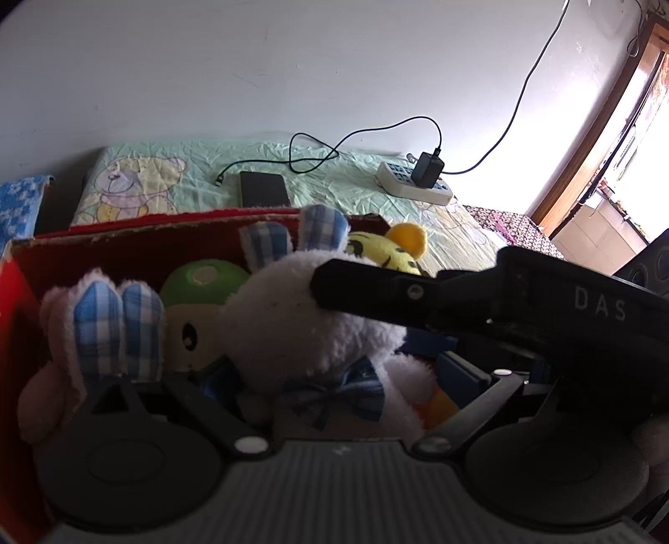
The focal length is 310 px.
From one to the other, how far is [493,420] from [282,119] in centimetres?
63.0

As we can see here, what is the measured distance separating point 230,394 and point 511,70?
98.3 centimetres

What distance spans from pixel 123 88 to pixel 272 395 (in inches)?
22.33

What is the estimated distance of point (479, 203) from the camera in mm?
1097

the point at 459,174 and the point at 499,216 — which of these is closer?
the point at 459,174

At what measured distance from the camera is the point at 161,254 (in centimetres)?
17.6

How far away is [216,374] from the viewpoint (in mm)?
103

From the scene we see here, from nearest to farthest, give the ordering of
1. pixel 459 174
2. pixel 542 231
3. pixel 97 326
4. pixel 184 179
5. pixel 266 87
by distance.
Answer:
pixel 97 326, pixel 184 179, pixel 266 87, pixel 459 174, pixel 542 231

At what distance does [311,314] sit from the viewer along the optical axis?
11.2cm

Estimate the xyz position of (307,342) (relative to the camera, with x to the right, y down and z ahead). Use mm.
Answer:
(-14, 24, 112)

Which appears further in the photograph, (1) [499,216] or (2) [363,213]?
(1) [499,216]

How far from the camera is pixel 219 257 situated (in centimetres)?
20.2

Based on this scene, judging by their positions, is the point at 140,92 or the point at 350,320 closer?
the point at 350,320

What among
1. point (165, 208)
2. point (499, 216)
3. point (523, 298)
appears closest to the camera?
point (523, 298)

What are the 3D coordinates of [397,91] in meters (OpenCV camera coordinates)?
(0.118, -0.423, 0.611)

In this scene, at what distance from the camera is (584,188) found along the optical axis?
1288 millimetres

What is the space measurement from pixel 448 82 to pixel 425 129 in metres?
0.14

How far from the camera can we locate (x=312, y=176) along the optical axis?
540mm

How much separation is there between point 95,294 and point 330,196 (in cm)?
45.2

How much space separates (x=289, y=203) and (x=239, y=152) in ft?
0.61

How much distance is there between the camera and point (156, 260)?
17.6 centimetres

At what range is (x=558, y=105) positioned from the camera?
32.23 inches

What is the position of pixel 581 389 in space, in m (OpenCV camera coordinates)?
(0.076, 0.036, 0.074)
